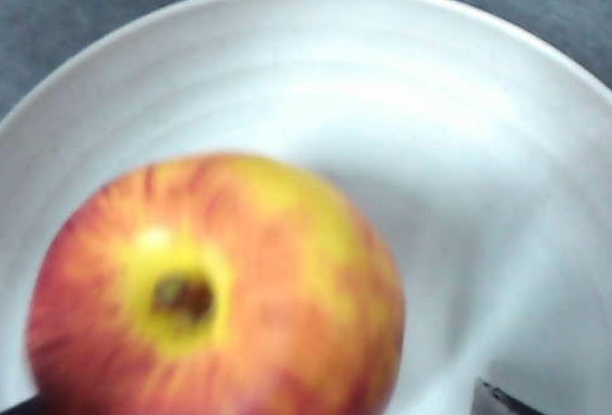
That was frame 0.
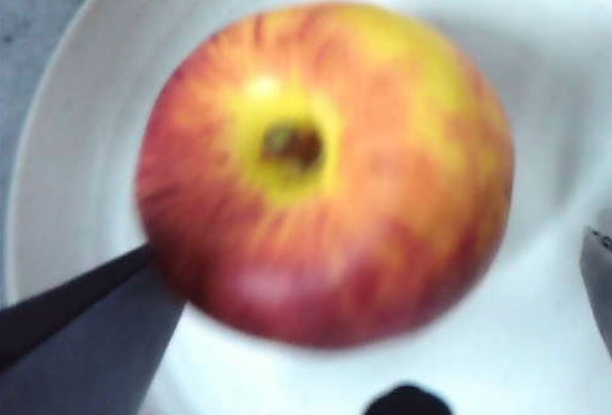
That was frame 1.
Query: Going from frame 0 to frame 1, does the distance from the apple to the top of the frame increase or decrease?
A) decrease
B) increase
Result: A
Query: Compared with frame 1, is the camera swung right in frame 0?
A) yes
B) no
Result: A
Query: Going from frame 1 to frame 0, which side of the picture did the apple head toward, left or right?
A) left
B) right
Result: A
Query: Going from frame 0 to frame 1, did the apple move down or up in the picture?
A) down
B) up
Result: B
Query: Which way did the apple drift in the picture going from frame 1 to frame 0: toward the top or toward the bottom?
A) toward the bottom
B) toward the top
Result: A
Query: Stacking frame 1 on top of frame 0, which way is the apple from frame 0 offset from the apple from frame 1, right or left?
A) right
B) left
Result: B
